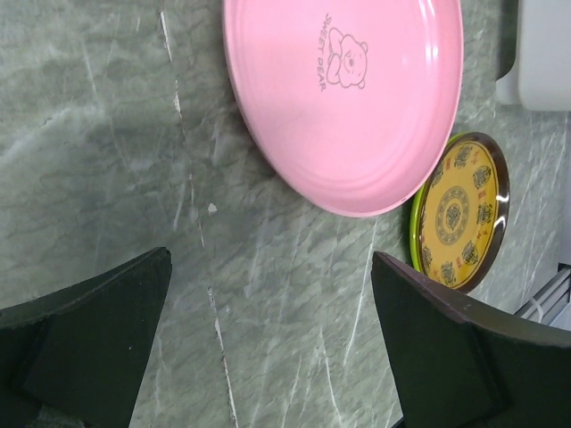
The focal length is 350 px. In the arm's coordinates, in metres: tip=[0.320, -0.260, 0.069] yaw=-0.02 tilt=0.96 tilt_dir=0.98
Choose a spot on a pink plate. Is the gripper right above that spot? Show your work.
Pink plate: pixel (348, 85)
Where the gripper would land: (213, 238)
Gap right in the image: about 0.092 m
Gap up in the image: about 0.094 m
Image right, in the arm's axes = (cos(yaw), sin(yaw)) = (cos(-0.02), sin(-0.02)) = (1.000, -0.020)
Image up, in the arm's axes = (-sin(yaw), cos(yaw)) = (0.020, 1.000)
Move = gap right * image right + gap up * image up = 0.092 * (1.000, -0.020) + 0.094 * (0.020, 1.000) = (0.094, 0.092) m
Target = tip + move = (0.320, -0.260) + (0.094, 0.092) = (0.414, -0.168) m
Length of the move = sqrt(0.094^2 + 0.092^2) = 0.132 m
Lined up (within 0.02 m)? 0.132 >= 0.02, so no
